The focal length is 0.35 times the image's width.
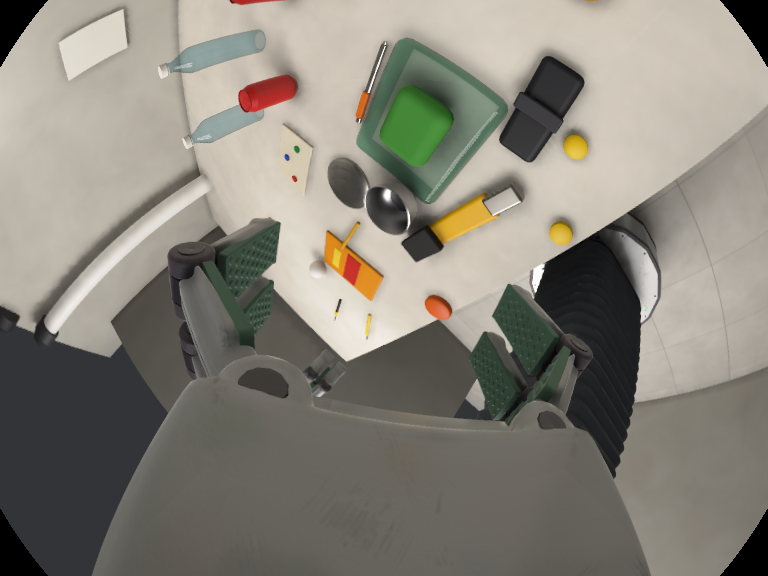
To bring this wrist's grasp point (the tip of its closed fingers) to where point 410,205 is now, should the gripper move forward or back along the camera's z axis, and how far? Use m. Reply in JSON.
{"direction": "forward", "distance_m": 0.298}

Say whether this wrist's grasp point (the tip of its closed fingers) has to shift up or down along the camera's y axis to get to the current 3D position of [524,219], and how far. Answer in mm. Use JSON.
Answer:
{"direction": "up", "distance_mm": 108}

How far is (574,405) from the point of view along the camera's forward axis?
1.299ft

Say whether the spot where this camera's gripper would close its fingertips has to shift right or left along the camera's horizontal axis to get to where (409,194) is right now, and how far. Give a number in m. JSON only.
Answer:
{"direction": "right", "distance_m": 0.042}

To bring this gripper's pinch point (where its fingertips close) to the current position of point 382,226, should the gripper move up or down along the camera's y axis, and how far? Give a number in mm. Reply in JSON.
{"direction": "up", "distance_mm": 122}

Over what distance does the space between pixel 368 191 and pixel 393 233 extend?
0.295 feet

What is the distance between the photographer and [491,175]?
1.119ft

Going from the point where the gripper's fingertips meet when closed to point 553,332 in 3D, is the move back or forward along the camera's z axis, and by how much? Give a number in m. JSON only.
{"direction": "back", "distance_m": 0.042}

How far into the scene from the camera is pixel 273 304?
1.74m

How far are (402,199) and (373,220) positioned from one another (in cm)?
9.6

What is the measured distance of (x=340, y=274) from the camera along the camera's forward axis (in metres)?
0.84

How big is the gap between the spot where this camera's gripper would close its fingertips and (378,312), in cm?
74.6

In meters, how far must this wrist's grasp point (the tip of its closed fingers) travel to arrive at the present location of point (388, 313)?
0.70

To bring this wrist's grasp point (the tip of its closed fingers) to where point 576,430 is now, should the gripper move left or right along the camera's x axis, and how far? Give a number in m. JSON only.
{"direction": "right", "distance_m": 0.039}

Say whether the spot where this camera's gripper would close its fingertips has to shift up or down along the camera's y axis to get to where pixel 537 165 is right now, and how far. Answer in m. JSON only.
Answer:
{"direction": "up", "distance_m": 0.167}

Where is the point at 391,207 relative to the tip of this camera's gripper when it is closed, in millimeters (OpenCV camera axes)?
(13, -162, 373)

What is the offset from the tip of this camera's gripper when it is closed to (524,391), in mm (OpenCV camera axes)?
(59, 39, -31)

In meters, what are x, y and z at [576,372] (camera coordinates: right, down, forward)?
(0.069, 0.030, 0.074)

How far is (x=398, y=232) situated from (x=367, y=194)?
0.09 meters

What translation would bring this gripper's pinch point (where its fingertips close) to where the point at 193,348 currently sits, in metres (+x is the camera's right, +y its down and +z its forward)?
(-0.066, 0.015, -0.056)
